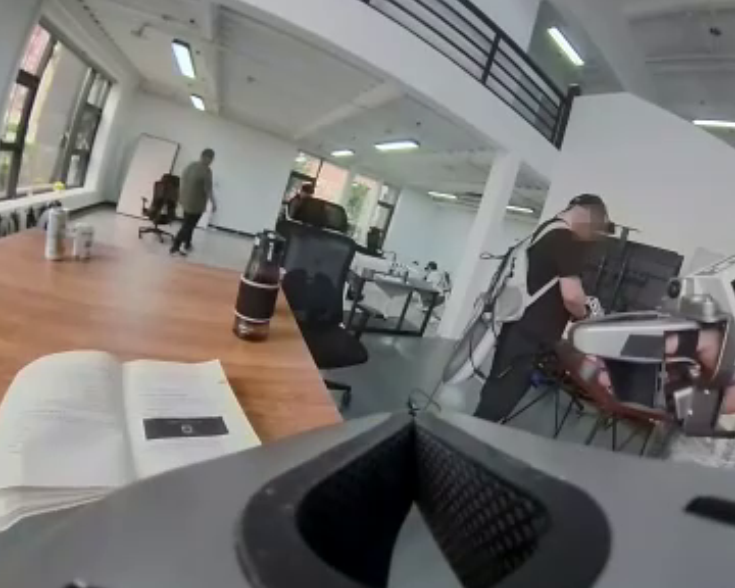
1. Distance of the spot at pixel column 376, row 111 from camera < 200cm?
No.
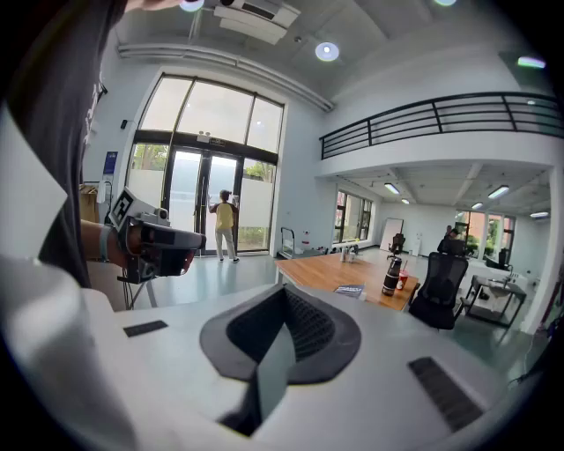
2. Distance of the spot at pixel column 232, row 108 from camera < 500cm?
Yes.
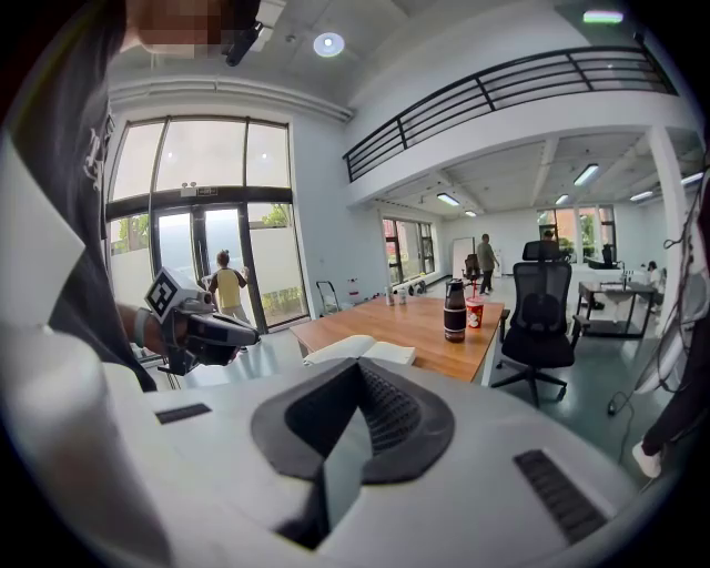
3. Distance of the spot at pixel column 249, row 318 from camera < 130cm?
No.
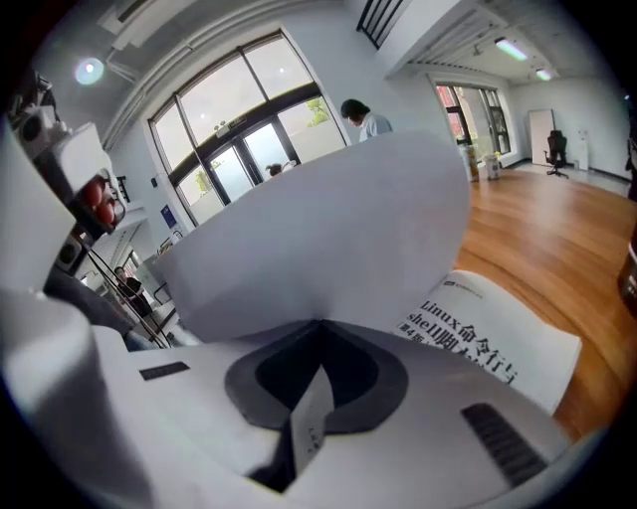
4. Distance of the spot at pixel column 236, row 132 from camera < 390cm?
Yes.
